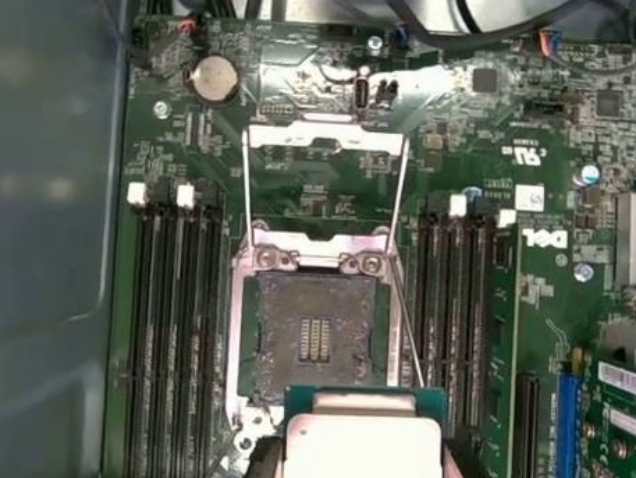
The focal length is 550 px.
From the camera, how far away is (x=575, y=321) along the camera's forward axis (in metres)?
0.249

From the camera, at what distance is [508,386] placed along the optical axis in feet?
0.715

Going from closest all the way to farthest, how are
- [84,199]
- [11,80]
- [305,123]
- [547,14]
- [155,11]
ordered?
[11,80] → [305,123] → [84,199] → [547,14] → [155,11]

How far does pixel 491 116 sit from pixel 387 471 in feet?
0.556

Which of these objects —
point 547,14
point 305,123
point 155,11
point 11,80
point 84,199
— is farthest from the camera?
point 155,11

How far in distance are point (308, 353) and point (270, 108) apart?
0.364 ft

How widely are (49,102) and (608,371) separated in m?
0.229

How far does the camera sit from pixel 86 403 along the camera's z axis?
239 mm

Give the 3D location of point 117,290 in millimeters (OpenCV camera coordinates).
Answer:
(-88, 23, 245)

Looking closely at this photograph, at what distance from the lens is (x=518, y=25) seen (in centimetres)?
24.4

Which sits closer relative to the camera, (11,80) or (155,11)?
(11,80)

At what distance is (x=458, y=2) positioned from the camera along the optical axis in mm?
258

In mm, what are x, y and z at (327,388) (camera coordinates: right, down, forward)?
(3, 42, 157)

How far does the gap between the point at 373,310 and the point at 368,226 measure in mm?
38

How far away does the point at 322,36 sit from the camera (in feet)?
0.826

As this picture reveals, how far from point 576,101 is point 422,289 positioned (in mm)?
114

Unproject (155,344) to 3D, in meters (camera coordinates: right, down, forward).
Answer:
(-0.071, 0.046, 0.244)

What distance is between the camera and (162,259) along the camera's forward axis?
9.64 inches

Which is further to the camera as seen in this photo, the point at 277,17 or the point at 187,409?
the point at 277,17

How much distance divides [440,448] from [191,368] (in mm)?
132

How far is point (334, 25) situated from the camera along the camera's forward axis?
0.248 m

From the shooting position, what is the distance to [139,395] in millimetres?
244

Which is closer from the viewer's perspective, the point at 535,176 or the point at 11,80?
the point at 11,80
